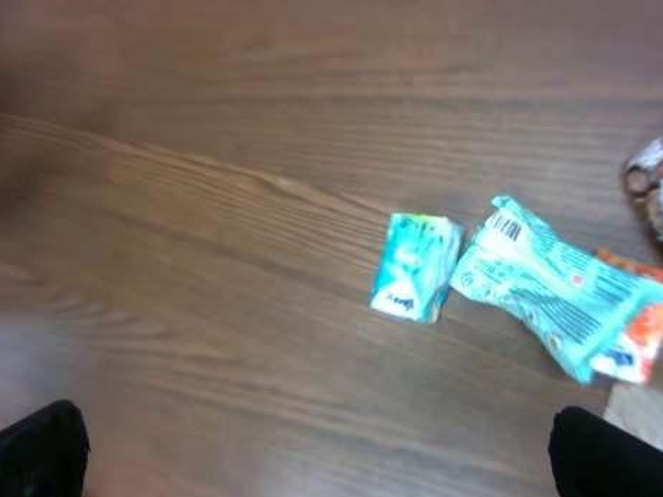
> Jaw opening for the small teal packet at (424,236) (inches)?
roughly 2.0 inches
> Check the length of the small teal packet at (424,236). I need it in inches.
Around 2.9 inches, longest side.
